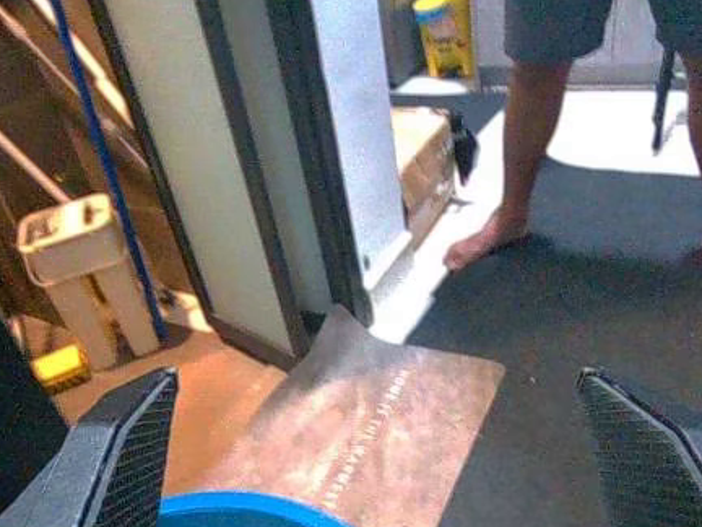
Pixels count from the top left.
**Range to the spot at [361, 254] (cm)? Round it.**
121 cm

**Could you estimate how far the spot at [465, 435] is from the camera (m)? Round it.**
1.02 m

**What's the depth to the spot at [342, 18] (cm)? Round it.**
105 cm

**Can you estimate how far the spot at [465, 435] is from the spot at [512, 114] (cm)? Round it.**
61 cm

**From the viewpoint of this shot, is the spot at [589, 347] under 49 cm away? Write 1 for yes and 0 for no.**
0

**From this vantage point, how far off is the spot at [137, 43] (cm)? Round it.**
100 cm

